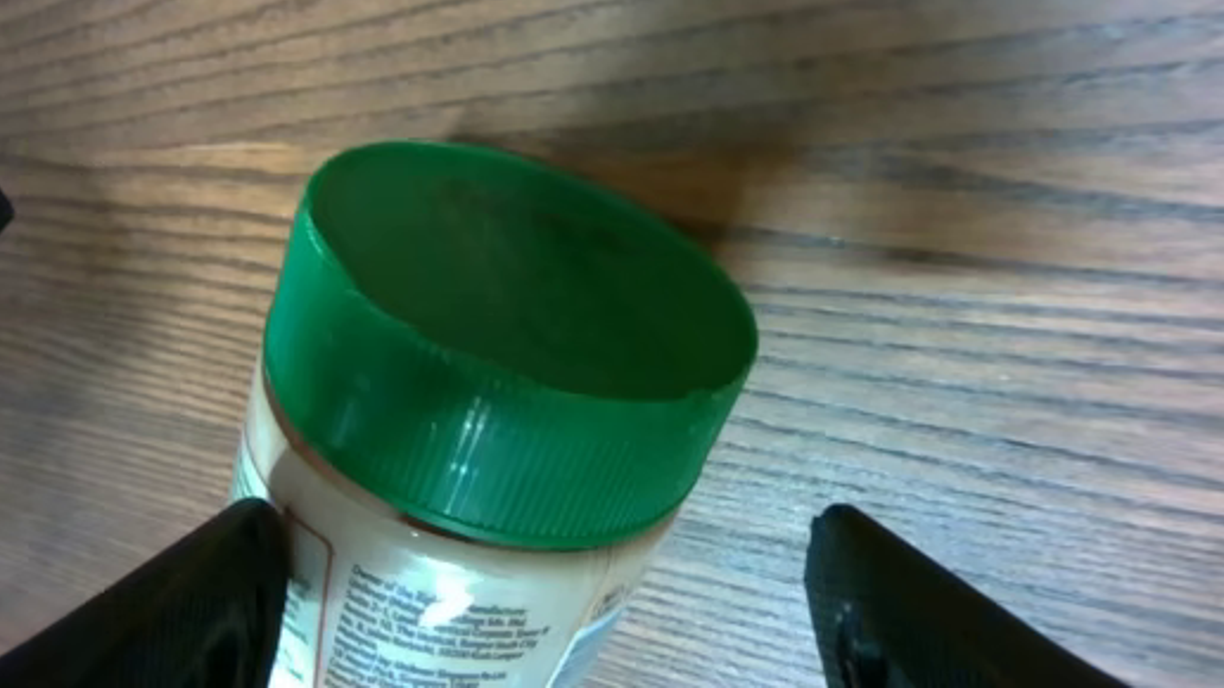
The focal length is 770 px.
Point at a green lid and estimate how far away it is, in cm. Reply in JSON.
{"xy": [508, 333], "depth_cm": 8.5}
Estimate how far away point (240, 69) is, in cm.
16.3
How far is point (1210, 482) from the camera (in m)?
0.12
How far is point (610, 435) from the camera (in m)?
0.08
